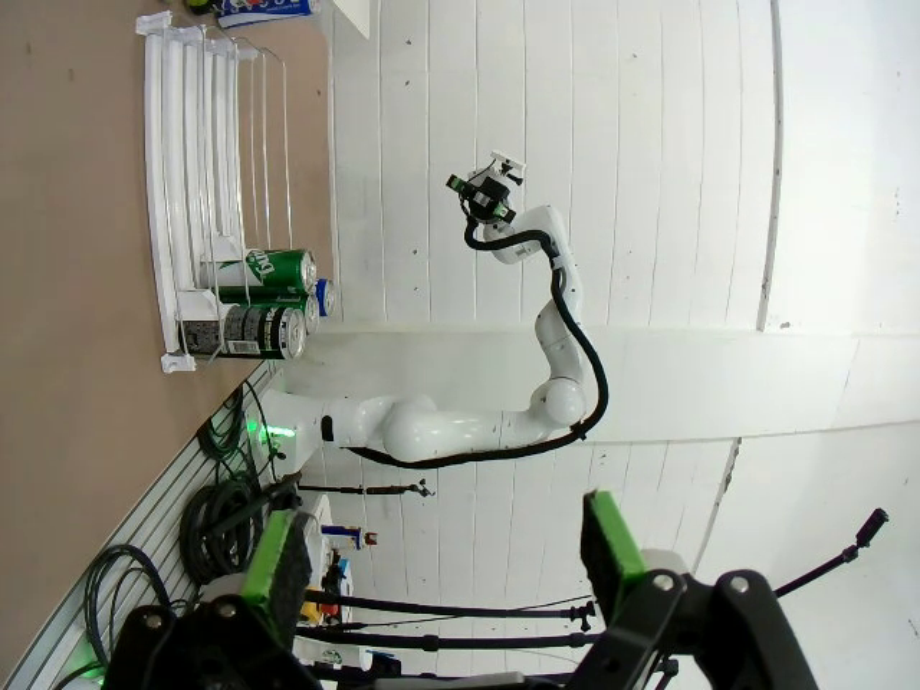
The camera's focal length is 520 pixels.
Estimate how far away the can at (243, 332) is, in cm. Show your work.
Actual size ≈ 5.3 cm
Edges: (243, 306), (243, 357)
Size in the image = 357 − 306 = 51 px
Depth = focal length × actual size ÷ size in the image = 520 × 5.3 ÷ 51 = 54.0 cm
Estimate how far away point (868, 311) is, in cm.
214.1
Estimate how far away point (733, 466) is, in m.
2.48
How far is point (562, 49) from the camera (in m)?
1.84
